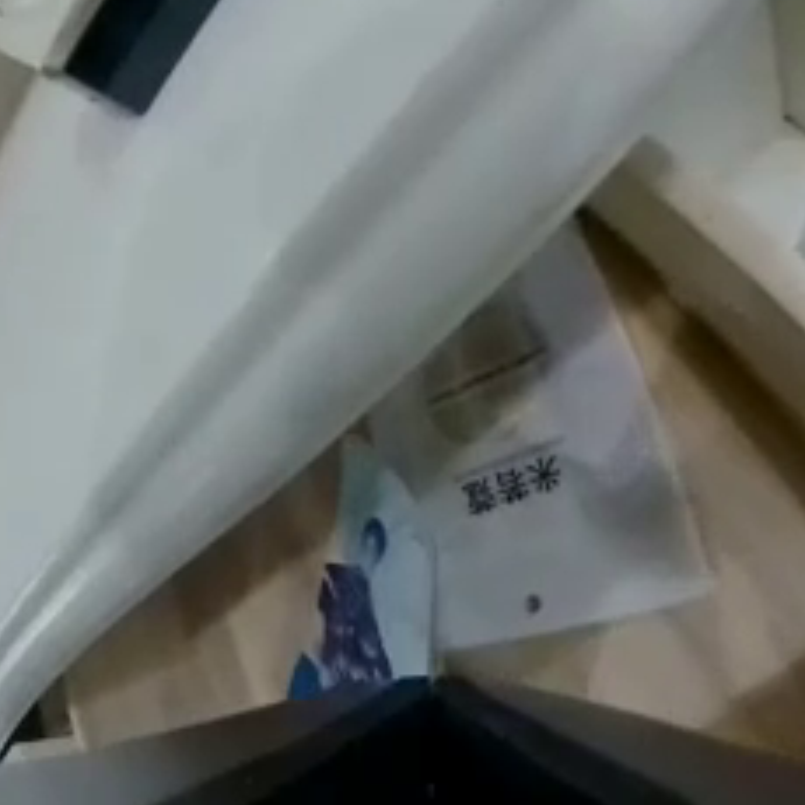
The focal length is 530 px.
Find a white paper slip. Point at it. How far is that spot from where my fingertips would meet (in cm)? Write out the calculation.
Where the fingertips would meet: at (411, 664), depth ≈ 10.7 cm
White paper slip: at (530, 446), depth ≈ 18.3 cm
Ahead = object depth - fingertip depth = 18.3 - 10.7 = 7.6 cm
Right of the fingertips ≈ 3.7 cm
Down from the fingertips ≈ -4.2 cm
Total distance = √(ahead² + right² + down²) = √(7.6² + 3.7² + (-4.2)²) = 9.4 cm
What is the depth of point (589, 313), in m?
0.179
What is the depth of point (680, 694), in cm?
14.4
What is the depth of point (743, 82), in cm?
14.7
